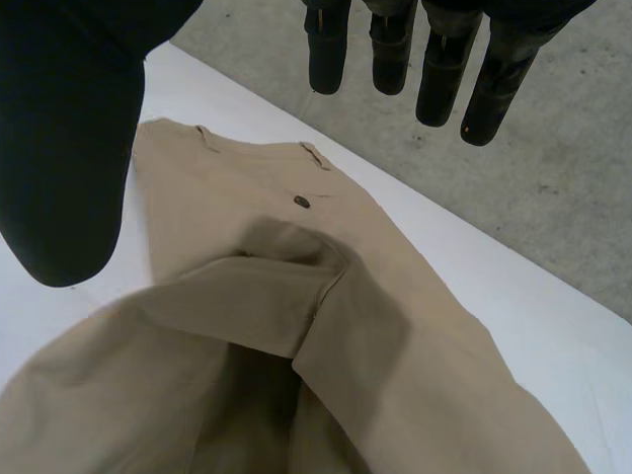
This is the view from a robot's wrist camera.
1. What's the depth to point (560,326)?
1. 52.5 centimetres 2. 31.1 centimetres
1
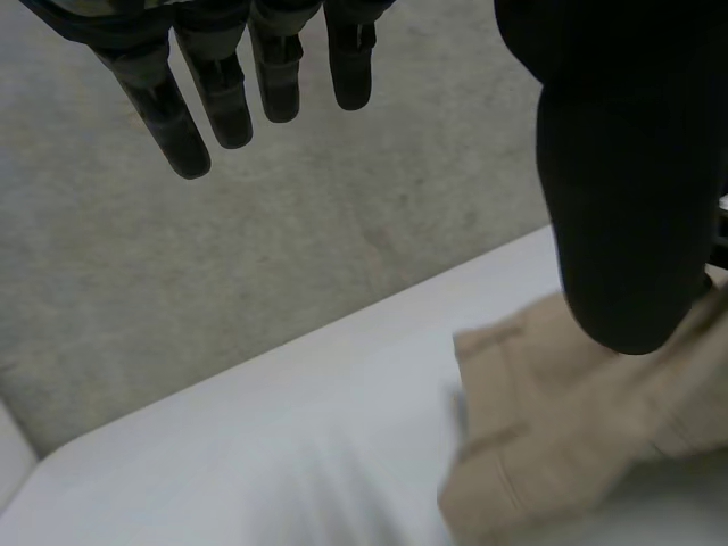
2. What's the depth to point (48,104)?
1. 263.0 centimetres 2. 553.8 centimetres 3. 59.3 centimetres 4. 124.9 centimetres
3
